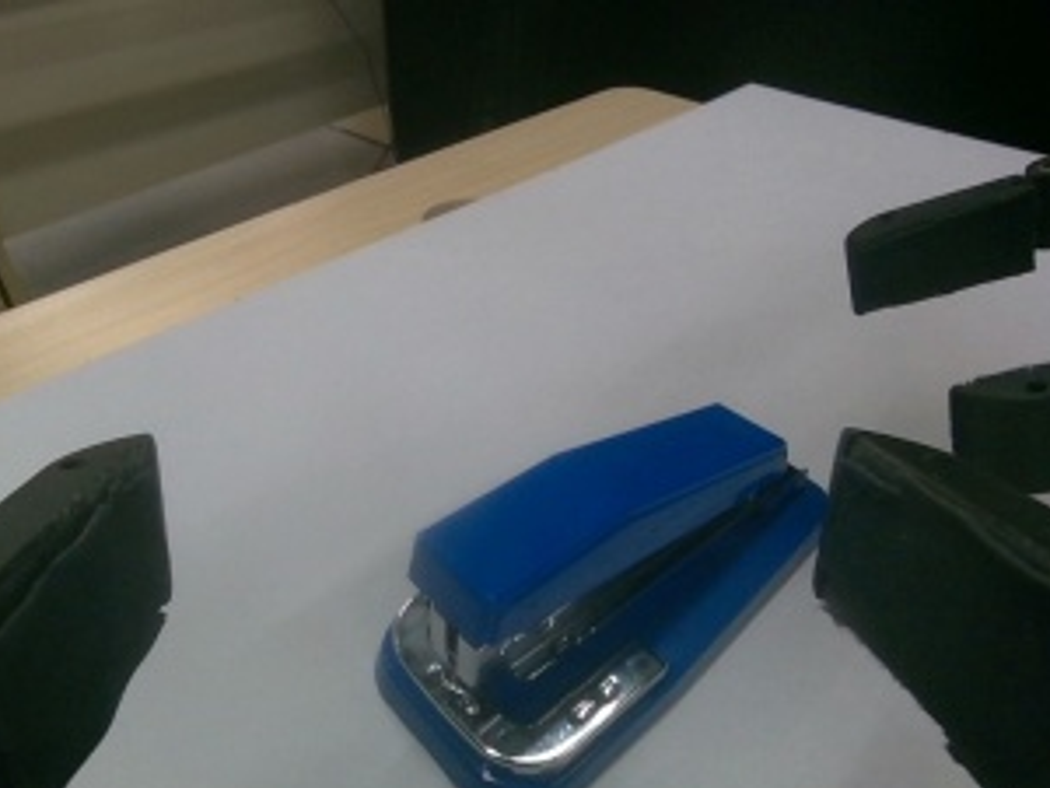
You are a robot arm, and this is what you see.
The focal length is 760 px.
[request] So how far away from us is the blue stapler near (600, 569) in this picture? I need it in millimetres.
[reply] That's 157 millimetres.
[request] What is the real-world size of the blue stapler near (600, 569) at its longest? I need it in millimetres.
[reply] 116 millimetres end to end.
